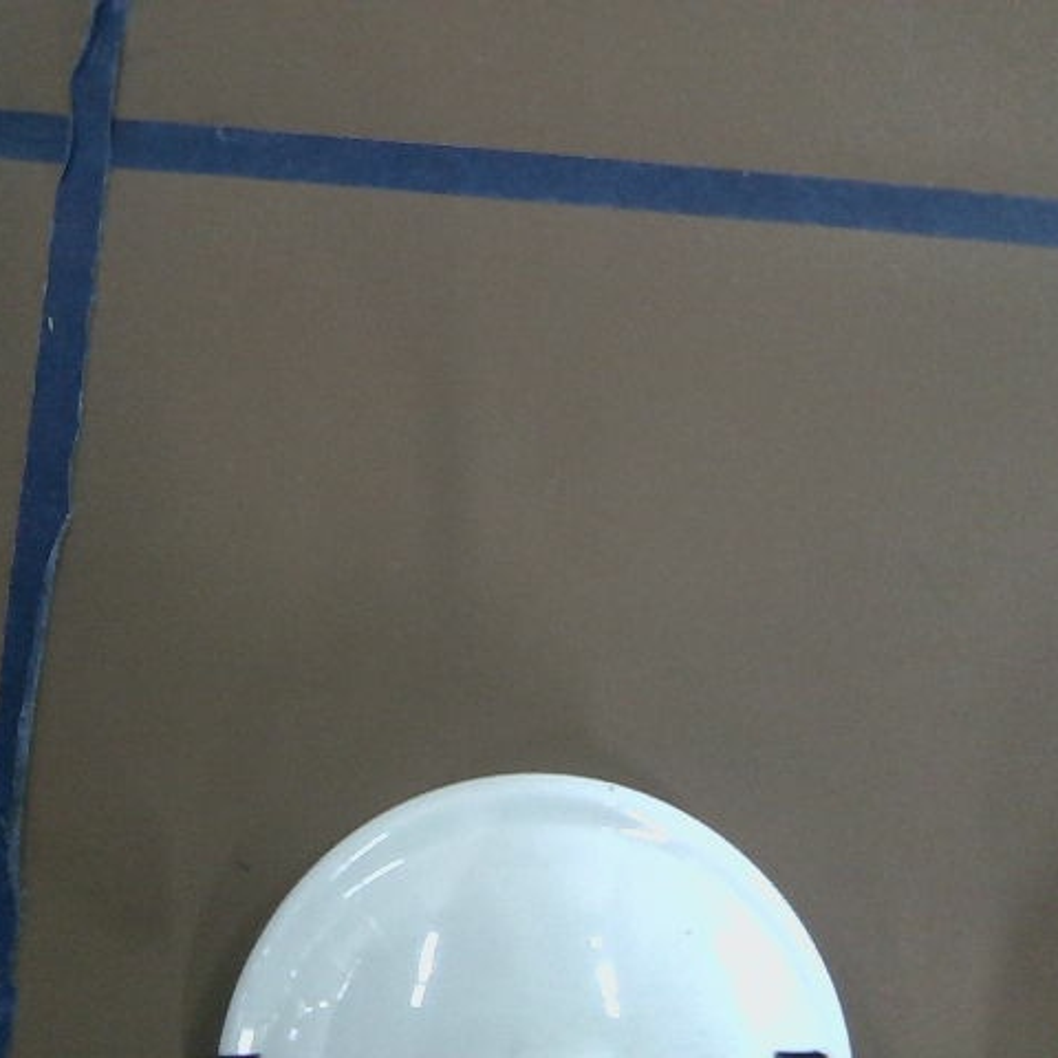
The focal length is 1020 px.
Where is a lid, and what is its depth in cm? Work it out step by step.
Pixel: (532, 929)
Opposite edges: (274, 915), (796, 915)
Size in the image = 796 − 274 = 522 px
Real size ≈ 9.2 cm
Depth = focal length × real size / size in the image = 1020 × 9.2 / 522 = 18.0 cm
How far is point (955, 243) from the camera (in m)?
0.20
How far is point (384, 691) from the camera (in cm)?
18.9
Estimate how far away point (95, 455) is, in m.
0.19
